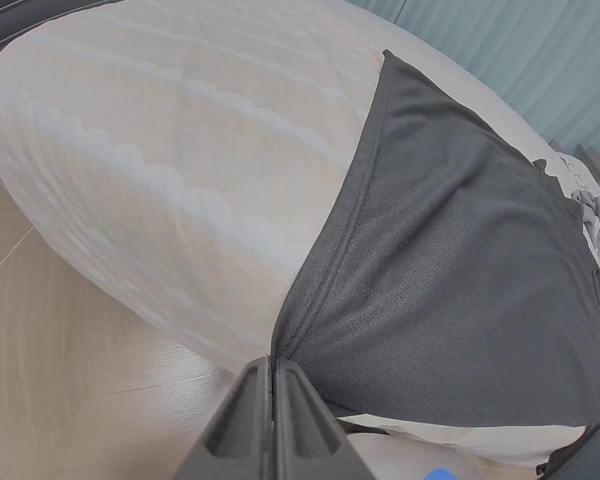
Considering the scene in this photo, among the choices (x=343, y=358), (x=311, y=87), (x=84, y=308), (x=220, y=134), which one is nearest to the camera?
(x=343, y=358)

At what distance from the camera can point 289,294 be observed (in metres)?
0.109

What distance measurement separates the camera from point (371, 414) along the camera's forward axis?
112mm

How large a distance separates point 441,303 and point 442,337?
2.0 centimetres

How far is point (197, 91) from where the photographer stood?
0.140m

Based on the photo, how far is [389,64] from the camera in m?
0.285

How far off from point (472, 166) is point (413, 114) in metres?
0.077

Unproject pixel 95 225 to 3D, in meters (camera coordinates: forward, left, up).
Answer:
(0.135, 0.143, 0.011)

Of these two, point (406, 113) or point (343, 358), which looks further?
point (406, 113)

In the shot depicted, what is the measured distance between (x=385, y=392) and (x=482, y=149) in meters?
0.256

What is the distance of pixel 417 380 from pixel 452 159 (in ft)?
0.599

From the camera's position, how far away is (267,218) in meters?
0.116

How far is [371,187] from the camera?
147mm

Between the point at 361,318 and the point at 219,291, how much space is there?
0.076m

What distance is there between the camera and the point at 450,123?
23.9cm

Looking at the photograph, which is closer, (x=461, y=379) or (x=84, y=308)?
(x=461, y=379)

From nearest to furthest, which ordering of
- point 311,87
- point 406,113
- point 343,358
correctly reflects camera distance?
point 343,358
point 311,87
point 406,113

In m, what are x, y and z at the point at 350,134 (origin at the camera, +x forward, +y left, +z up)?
(0.167, -0.037, 0.076)

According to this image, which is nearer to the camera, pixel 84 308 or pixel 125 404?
pixel 125 404

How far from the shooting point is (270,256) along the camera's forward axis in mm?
114

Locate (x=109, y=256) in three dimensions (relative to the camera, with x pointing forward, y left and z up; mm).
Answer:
(164, 157, -14)

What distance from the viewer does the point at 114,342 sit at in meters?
0.369

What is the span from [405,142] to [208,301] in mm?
191
